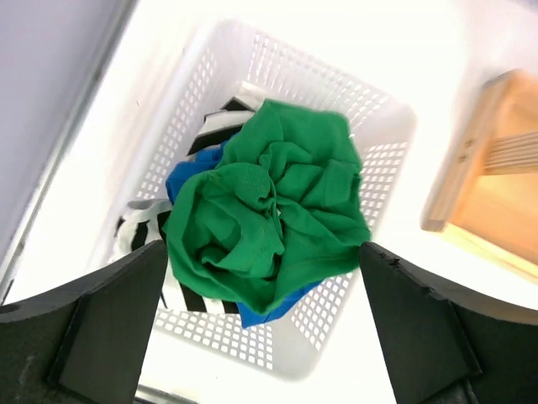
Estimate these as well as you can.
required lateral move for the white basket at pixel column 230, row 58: Left
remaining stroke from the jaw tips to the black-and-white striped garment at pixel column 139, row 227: 102 millimeters
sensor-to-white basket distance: 391 millimeters
